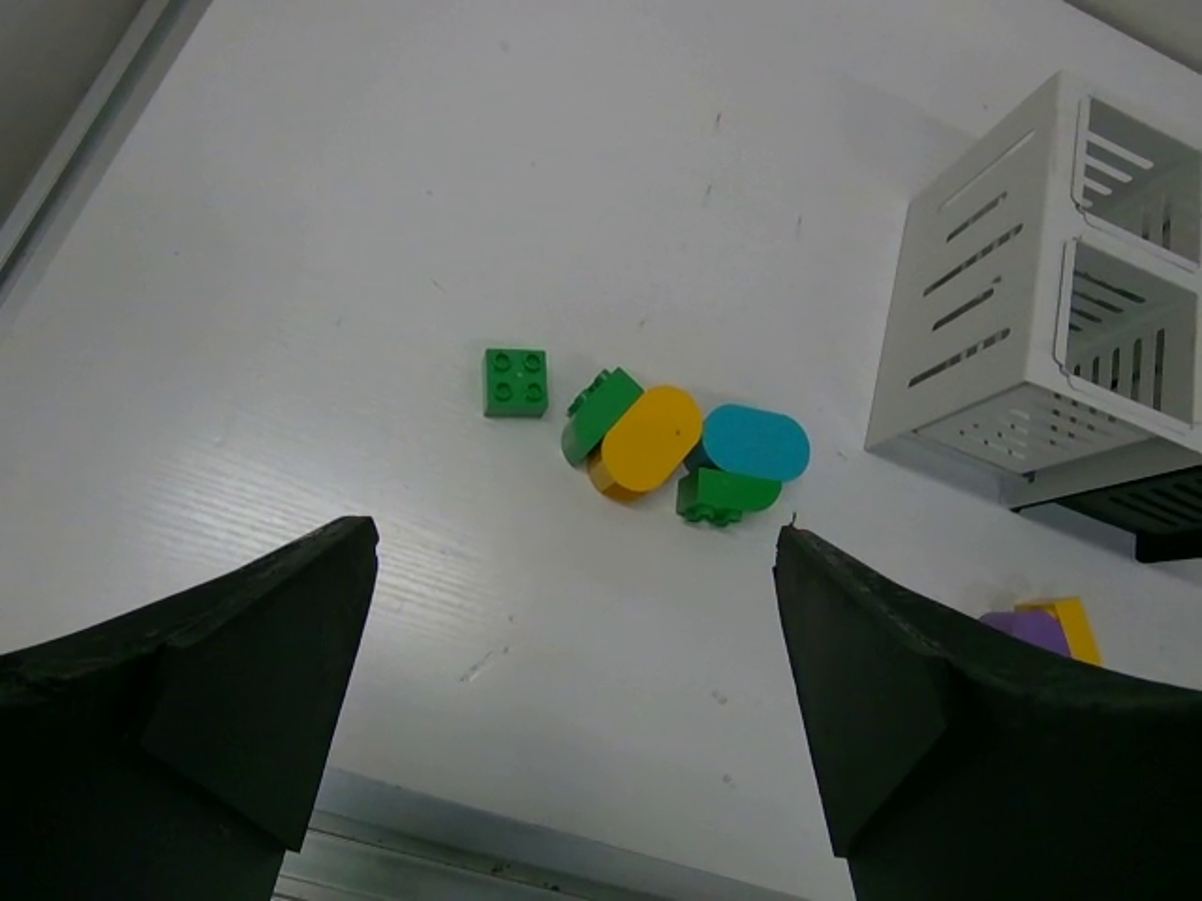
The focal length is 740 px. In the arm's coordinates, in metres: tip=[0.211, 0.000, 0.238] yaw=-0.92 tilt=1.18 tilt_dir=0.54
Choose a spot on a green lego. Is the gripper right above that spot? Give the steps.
Green lego: at (515, 374)
Going straight down, the gripper lands at: (464, 613)
Error right in the picture ≈ 0.016 m
Error up in the picture ≈ 0.121 m
Picture right, in the arm's axes = (cos(yaw), sin(yaw)) = (cos(-0.92), sin(-0.92)) = (0.606, -0.796)
Picture up, in the arm's axes = (-sin(yaw), cos(yaw)) = (0.796, 0.606)
Move = error right * picture right + error up * picture up = 0.016 * (0.606, -0.796) + 0.121 * (0.796, 0.606) = (0.106, 0.061) m
Goal = tip + move = (0.211, 0.000) + (0.106, 0.061) = (0.317, 0.061) m
Distance to move = sqrt(0.106^2 + 0.061^2) = 0.122 m
Lined up (within 0.02 m)? 0.122 >= 0.02, so no
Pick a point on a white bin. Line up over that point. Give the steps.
White bin: at (1041, 351)
Going straight down, the gripper lands at: (464, 613)
Error right in the picture ≈ 0.238 m
Error up in the picture ≈ 0.115 m
Picture right, in the arm's axes = (cos(yaw), sin(yaw)) = (cos(-0.92), sin(-0.92)) = (0.606, -0.796)
Picture up, in the arm's axes = (-sin(yaw), cos(yaw)) = (0.796, 0.606)
Move = error right * picture right + error up * picture up = 0.238 * (0.606, -0.796) + 0.115 * (0.796, 0.606) = (0.236, -0.120) m
Goal = tip + move = (0.211, 0.000) + (0.236, -0.120) = (0.447, -0.120) m
Distance to move = sqrt(0.236^2 + (-0.120)^2) = 0.265 m
Lined up before the move (within 0.02 m)? 0.265 >= 0.02, so no
